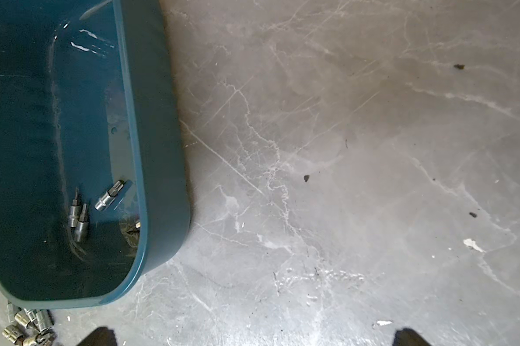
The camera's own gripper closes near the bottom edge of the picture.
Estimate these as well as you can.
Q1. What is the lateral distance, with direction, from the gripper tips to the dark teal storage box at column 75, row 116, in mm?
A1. left: 169 mm

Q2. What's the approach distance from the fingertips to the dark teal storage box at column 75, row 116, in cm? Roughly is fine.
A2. 21 cm

